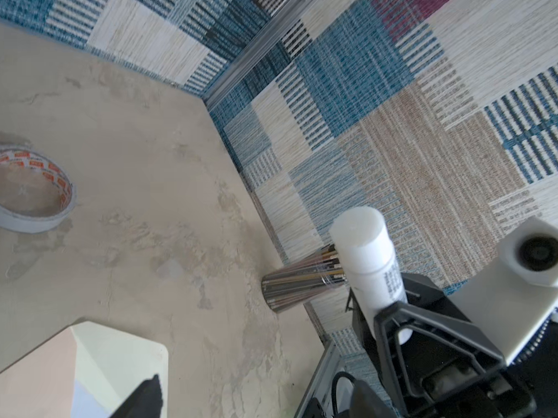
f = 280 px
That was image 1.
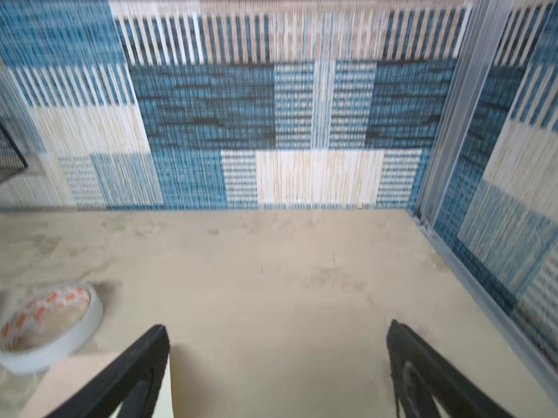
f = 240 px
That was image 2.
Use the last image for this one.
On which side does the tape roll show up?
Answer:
left
